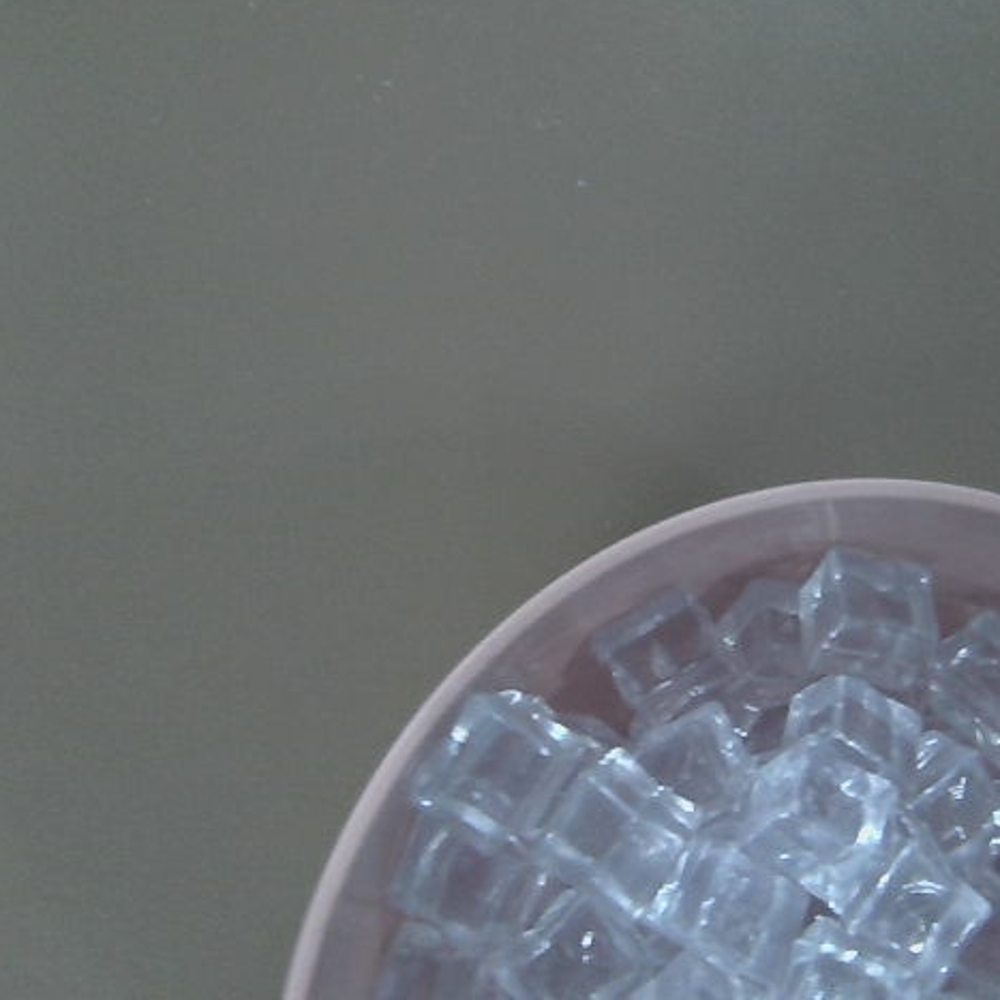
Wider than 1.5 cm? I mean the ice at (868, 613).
Yes.
